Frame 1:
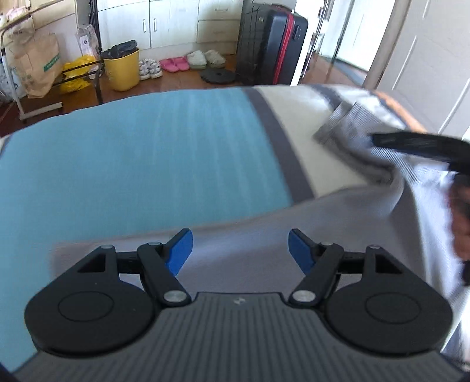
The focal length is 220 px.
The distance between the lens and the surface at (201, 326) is 5 cm.
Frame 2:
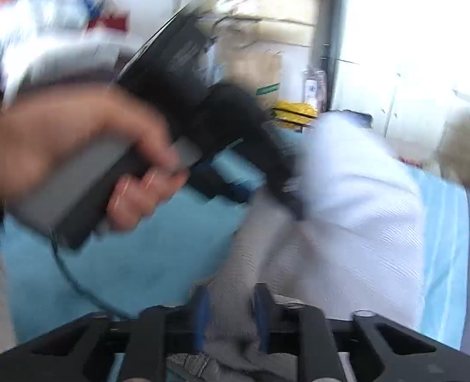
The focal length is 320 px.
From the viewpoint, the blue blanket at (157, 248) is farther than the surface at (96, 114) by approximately 20 cm.
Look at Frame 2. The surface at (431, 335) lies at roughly 25 cm from the camera.
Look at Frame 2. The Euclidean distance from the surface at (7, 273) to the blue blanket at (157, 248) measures 18 cm.
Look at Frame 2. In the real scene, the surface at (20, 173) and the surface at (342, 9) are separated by 186 cm, point to point.
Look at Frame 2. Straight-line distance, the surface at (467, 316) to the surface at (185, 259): 33 cm.
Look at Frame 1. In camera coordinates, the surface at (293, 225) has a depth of 20 cm.
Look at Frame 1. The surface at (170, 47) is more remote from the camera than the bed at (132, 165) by 112 cm.
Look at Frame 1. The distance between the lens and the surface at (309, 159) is 27 cm.
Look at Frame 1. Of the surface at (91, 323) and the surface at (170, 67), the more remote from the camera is the surface at (170, 67).
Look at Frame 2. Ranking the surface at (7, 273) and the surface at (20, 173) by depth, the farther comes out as the surface at (7, 273).
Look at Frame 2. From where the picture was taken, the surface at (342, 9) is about 153 cm away.
